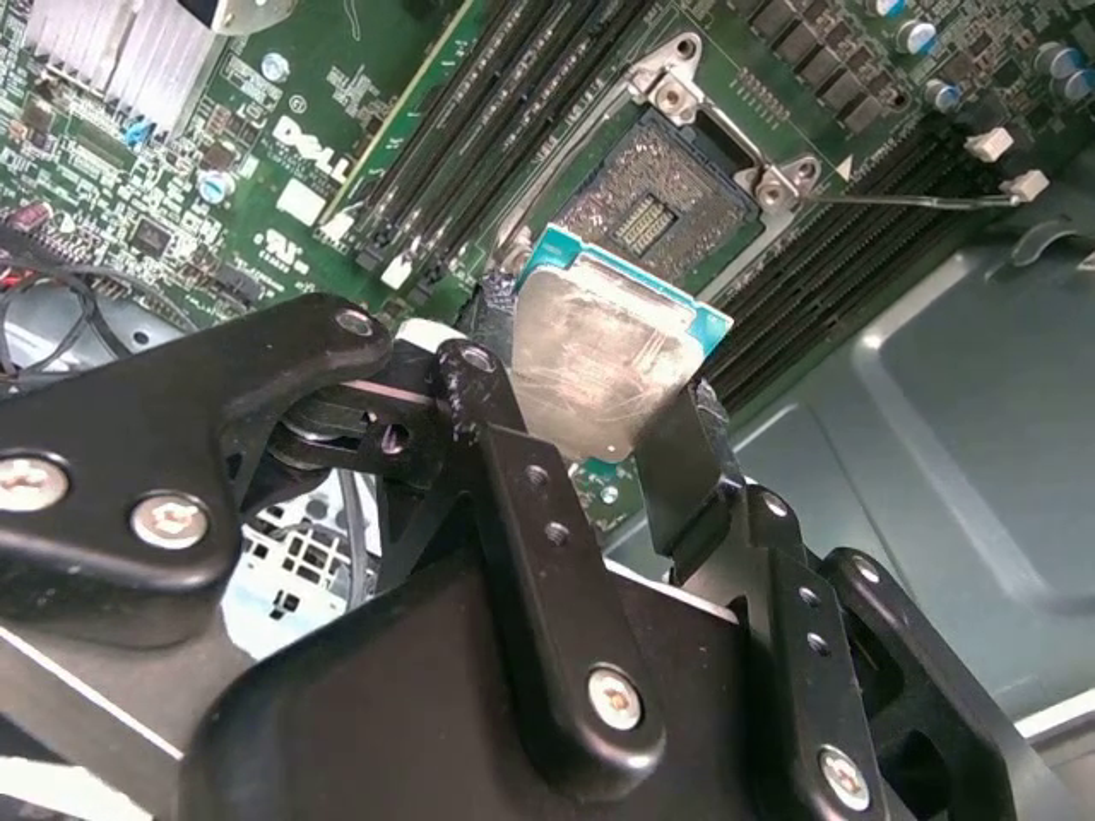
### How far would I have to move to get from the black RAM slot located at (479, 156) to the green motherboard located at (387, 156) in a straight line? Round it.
3 centimetres

